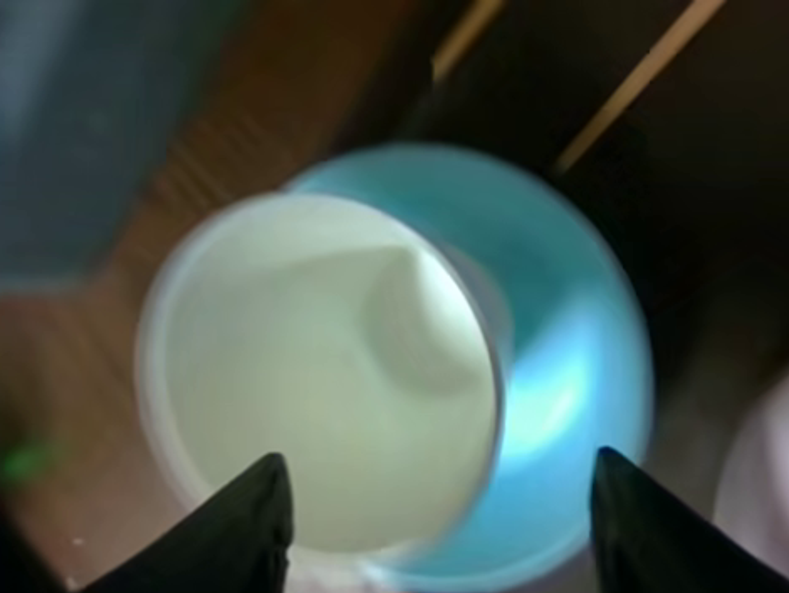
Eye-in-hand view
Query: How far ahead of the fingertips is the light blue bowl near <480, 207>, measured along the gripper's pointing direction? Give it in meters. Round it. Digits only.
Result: 0.06
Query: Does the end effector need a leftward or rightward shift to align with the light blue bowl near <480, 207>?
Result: right
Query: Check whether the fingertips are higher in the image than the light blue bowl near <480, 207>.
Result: no
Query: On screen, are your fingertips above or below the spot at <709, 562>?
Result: above
